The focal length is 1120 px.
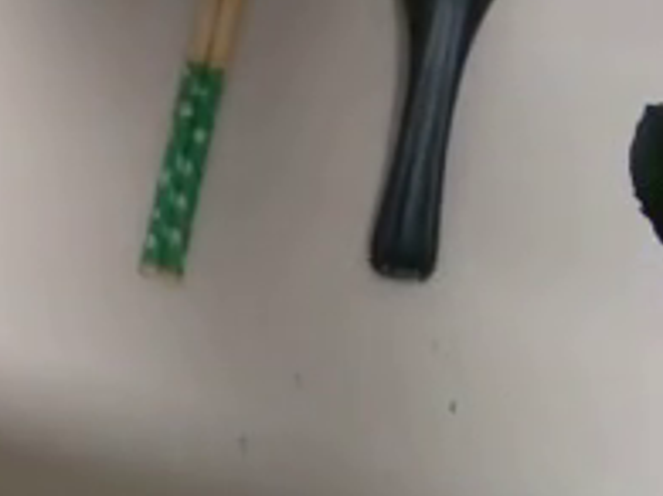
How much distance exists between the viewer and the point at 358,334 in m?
0.368

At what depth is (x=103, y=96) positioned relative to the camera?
0.363 m

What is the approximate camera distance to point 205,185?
0.365m

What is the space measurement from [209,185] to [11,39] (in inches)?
3.27

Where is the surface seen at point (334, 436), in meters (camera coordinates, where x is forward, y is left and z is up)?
(0.367, 0.001, -0.060)

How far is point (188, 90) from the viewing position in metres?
0.362

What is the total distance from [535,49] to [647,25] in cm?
3.4

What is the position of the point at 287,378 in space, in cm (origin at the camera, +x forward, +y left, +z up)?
(36.7, 1.6, -4.2)

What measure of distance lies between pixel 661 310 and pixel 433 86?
0.329ft

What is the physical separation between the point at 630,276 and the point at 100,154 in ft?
0.571

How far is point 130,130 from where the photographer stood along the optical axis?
1.193 feet

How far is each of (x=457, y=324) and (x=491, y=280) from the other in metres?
0.018

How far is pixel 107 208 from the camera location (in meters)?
0.363

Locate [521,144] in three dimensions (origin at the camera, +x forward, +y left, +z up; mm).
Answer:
(371, -59, 34)

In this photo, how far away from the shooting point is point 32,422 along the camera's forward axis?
35.8 centimetres

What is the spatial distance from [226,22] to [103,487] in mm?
157

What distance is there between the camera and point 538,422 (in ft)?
1.216

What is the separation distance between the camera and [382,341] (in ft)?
1.210
